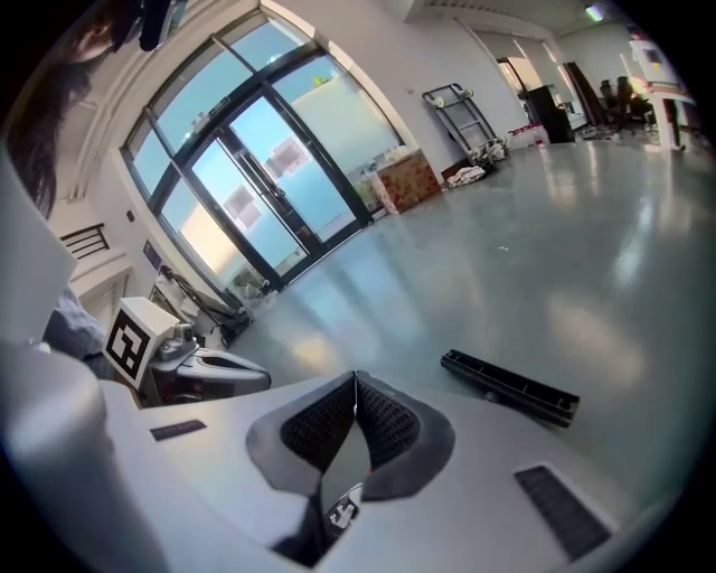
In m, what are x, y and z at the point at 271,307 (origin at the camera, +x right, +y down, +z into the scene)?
(-1.049, 0.237, 1.993)

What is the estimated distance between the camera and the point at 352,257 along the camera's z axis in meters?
1.44

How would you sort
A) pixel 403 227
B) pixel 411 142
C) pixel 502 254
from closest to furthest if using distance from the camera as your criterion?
pixel 502 254 → pixel 403 227 → pixel 411 142

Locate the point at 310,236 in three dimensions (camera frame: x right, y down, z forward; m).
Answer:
(-0.615, -0.712, 2.240)

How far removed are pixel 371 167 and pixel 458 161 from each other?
113.3cm

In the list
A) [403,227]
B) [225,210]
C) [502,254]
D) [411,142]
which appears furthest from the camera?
[225,210]

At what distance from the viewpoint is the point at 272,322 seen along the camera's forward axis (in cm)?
143.9

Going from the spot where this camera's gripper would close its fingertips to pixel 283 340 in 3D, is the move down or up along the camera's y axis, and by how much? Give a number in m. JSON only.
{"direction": "down", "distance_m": 0.275}

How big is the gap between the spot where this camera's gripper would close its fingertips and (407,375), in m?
0.35

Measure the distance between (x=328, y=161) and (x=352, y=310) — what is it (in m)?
1.99

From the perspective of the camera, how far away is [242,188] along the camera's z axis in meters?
1.85

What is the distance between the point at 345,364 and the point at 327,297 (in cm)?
61.1

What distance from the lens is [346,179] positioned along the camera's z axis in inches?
75.57

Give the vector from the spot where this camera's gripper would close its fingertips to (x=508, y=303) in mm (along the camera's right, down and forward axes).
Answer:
(390, -14, 230)

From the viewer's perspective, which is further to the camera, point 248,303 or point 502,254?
point 248,303

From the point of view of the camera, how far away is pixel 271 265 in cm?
236.2

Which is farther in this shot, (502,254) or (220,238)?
(220,238)

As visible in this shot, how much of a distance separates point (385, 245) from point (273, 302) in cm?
163.2

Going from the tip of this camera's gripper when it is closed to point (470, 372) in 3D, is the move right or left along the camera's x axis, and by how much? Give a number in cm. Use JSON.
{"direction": "right", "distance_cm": 22.3}

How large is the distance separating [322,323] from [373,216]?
1809 mm

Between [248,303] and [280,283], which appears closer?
[248,303]

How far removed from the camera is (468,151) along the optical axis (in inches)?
57.52

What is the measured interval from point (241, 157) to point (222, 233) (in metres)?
1.11

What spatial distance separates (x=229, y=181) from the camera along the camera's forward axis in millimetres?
1778

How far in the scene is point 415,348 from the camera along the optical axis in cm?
42.6

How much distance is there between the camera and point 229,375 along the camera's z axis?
0.454 feet

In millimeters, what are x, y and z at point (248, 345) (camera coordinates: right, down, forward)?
(-1003, 539, 1407)
